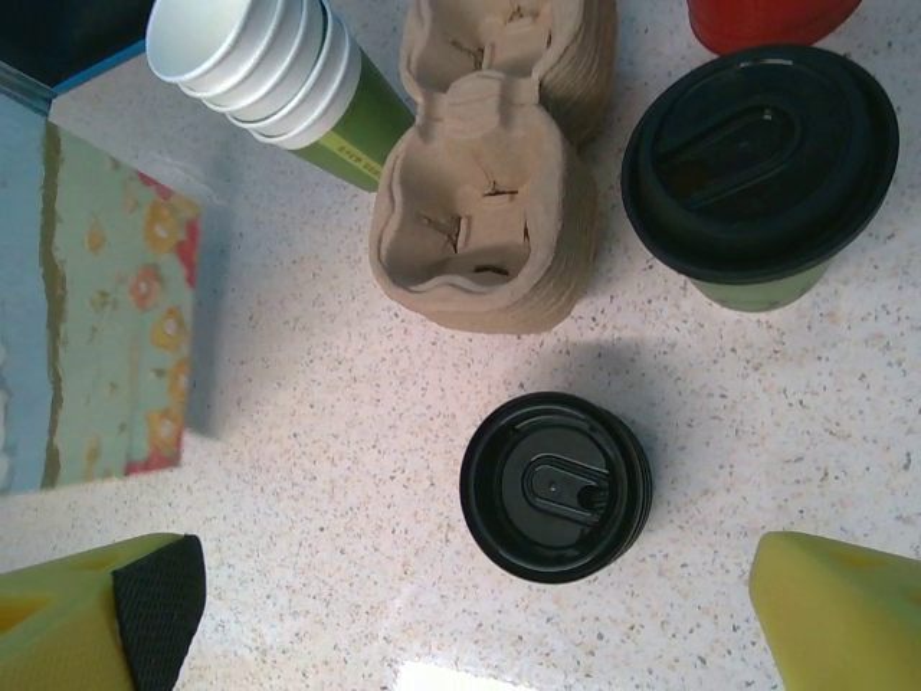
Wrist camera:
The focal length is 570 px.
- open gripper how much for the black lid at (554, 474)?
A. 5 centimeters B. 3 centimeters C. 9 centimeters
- C
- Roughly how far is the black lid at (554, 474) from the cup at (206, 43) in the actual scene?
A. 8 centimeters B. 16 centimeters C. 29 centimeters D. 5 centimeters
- C
